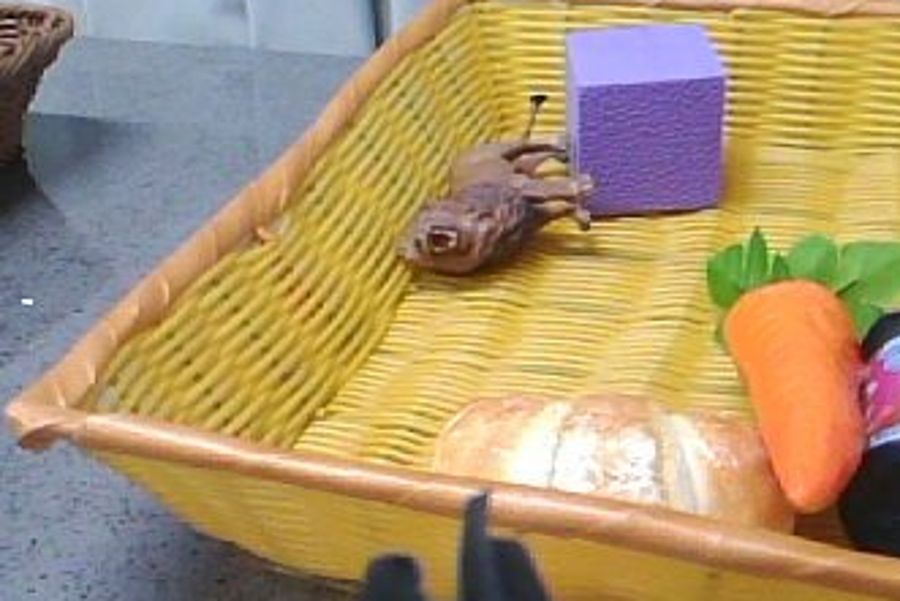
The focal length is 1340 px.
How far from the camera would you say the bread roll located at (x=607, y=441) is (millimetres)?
331
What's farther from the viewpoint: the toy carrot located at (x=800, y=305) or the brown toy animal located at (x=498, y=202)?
brown toy animal
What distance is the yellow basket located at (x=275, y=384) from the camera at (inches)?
17.3
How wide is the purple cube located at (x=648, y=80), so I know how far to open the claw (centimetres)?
6.2
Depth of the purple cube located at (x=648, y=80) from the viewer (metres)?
0.535
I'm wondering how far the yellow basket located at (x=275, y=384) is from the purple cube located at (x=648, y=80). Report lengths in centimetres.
20.4
